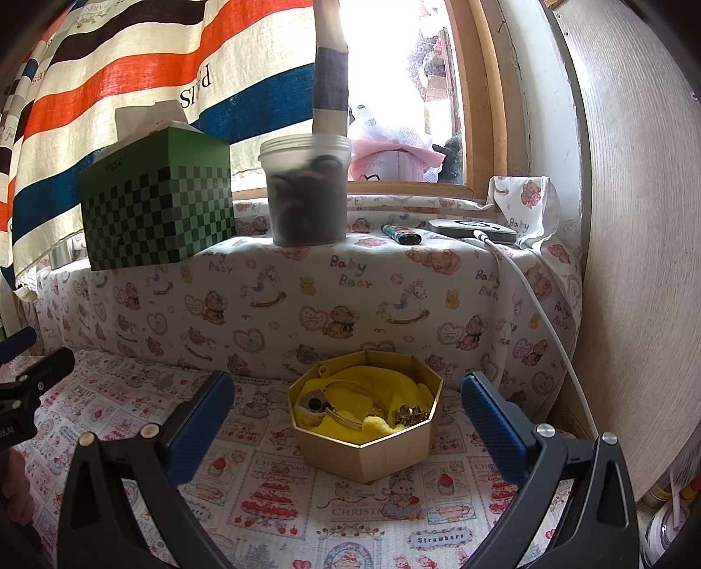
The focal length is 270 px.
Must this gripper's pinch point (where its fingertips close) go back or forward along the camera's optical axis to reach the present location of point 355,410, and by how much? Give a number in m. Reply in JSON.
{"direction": "forward", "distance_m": 0.077}

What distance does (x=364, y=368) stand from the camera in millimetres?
247

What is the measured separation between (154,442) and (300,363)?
0.713 ft

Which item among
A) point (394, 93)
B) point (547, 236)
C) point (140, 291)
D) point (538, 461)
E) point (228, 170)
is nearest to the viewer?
point (538, 461)

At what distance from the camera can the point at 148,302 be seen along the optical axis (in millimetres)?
255

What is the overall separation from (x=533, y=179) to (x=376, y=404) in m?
0.29

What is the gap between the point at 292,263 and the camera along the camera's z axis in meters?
0.23

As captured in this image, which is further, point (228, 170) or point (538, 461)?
point (228, 170)

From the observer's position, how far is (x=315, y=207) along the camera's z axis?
9.15 inches

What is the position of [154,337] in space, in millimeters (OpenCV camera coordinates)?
(-245, 53, 271)

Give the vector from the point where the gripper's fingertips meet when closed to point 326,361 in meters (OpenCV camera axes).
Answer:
(-0.022, 0.026, 0.116)

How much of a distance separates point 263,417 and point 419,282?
0.608 ft

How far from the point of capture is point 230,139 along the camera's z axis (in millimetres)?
273

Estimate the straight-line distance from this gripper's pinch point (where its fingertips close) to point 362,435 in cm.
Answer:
6.1

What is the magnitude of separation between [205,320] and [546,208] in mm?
383

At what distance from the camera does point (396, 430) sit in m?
0.15

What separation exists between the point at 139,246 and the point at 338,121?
232 mm

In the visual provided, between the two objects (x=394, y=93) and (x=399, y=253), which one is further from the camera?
(x=394, y=93)

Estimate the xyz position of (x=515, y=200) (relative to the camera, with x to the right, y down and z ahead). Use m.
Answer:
(0.199, -0.113, 0.261)

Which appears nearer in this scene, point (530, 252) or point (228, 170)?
point (530, 252)

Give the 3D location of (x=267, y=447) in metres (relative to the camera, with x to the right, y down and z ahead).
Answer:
(-0.067, 0.124, 0.186)

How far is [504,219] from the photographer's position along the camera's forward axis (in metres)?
0.30

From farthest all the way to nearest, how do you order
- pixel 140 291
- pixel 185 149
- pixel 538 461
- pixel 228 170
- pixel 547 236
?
pixel 228 170 → pixel 140 291 → pixel 547 236 → pixel 185 149 → pixel 538 461

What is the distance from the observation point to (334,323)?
0.25 m

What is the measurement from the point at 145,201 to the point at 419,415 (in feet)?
1.00

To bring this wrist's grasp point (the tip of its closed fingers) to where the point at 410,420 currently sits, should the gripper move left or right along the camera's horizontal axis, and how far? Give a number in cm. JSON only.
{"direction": "right", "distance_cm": 4.4}

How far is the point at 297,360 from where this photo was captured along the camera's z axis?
0.27 metres
